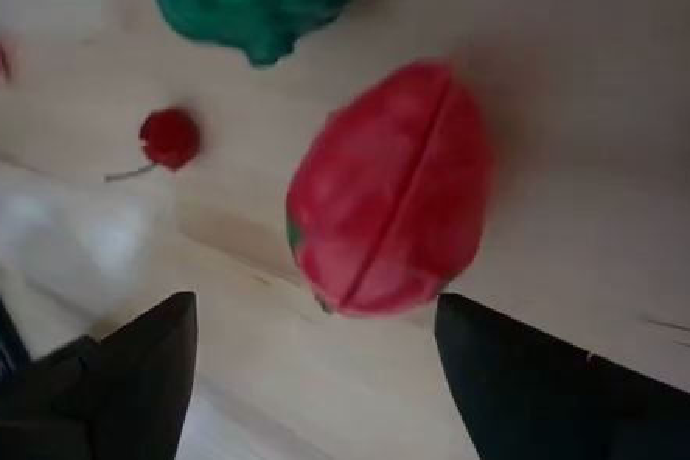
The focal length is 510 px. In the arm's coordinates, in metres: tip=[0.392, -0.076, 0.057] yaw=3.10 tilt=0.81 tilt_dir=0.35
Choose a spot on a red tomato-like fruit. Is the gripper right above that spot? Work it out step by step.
Red tomato-like fruit: pixel (390, 188)
Going straight down, the gripper lands at: (343, 304)
Offset right in the picture ≈ 0.002 m
Offset up in the picture ≈ 0.026 m
Picture right, in the arm's axes = (cos(yaw), sin(yaw)) = (cos(3.10), sin(3.10)) = (-0.999, 0.042)
Picture up, in the arm's axes = (-sin(yaw), cos(yaw)) = (-0.042, -0.999)
Move = offset right × picture right + offset up × picture up = 0.002 × (-0.999, 0.042) + 0.026 × (-0.042, -0.999) = (-0.003, -0.026) m
New position = tip + move = (0.392, -0.076) + (-0.003, -0.026) = (0.389, -0.102) m
Distance to move = √((-0.003)² + (-0.026)²) = 0.026 m
Lined up (within 0.02 m)? 0.026 ≥ 0.02, so no
